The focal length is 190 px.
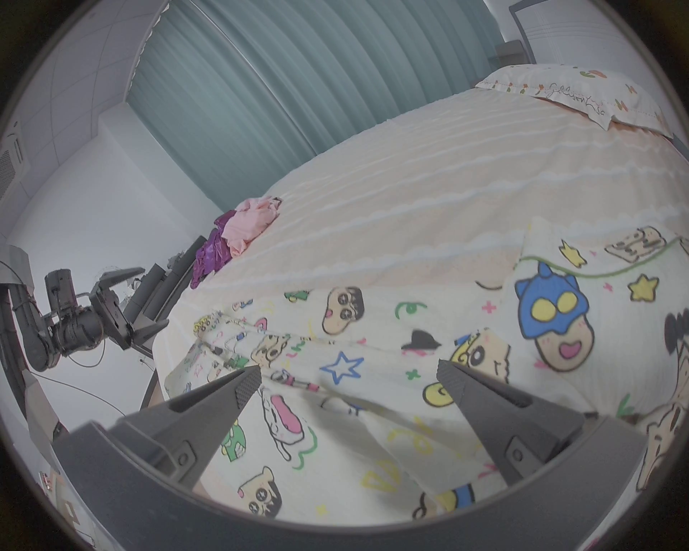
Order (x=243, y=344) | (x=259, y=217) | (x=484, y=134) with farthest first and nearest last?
(x=259, y=217) > (x=484, y=134) > (x=243, y=344)

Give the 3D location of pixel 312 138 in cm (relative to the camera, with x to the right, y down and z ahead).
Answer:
(-26.3, -112.3, 129.7)

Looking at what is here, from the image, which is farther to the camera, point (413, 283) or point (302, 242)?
point (302, 242)

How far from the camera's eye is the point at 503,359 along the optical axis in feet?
0.195

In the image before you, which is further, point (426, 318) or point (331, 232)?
point (331, 232)

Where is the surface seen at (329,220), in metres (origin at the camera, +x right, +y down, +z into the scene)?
(-0.023, -0.088, 0.288)

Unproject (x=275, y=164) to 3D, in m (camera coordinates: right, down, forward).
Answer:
(-0.654, -1.054, 1.535)

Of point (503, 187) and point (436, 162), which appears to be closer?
point (503, 187)

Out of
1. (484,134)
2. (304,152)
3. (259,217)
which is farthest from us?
(304,152)

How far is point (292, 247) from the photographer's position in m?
0.300

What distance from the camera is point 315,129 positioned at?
4.027 ft

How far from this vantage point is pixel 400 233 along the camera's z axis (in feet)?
0.593

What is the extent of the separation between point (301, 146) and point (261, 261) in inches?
58.40

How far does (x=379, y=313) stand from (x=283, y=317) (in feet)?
0.358

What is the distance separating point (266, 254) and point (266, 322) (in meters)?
0.186

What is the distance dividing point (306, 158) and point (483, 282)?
1.735 meters

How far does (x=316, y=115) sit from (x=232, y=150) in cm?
95.2

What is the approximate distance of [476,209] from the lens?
14.5 cm

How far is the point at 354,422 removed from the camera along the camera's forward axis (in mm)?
76

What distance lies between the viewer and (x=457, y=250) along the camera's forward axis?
13.3 cm

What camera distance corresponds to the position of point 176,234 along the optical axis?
6.234 ft

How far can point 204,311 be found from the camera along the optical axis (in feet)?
1.270

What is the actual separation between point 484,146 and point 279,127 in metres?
1.657
